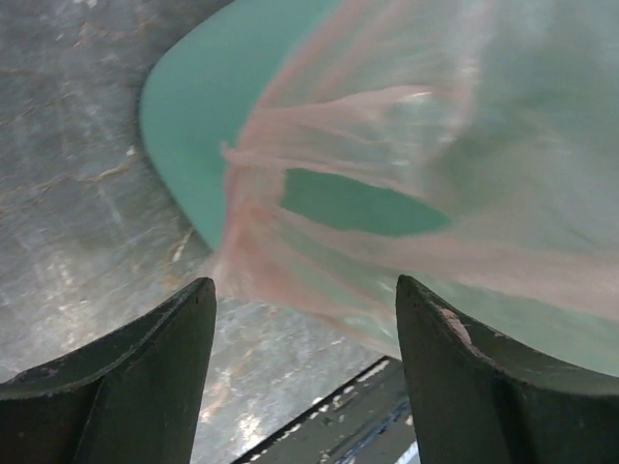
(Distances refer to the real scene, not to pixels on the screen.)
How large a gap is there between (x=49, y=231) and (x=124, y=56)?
0.10 metres

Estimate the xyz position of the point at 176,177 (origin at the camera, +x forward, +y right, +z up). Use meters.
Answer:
(0.243, -0.072, 0.030)

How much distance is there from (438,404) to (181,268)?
19.6cm

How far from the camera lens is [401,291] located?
137 mm

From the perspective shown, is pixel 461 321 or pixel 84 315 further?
pixel 84 315

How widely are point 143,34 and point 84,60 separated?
0.04m

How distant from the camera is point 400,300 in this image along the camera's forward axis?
0.14 meters

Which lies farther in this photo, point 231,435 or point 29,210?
point 231,435

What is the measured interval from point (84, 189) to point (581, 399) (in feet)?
0.75

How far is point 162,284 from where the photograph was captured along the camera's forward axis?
25.6cm

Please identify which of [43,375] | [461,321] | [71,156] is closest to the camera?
[43,375]

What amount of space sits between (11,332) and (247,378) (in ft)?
0.49

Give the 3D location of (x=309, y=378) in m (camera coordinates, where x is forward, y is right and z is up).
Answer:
(0.353, 0.000, -0.116)

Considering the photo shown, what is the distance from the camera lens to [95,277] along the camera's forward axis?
0.23 m

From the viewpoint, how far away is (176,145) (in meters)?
0.23

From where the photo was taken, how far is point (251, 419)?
312mm

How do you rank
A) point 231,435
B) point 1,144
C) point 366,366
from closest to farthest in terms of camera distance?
1. point 1,144
2. point 231,435
3. point 366,366

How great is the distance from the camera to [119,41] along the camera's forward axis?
0.23 metres

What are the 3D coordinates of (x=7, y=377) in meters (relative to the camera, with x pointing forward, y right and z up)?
(0.203, -0.138, -0.067)

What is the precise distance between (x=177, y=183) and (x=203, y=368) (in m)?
0.14

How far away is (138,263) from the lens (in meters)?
0.25

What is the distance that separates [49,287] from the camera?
213 millimetres
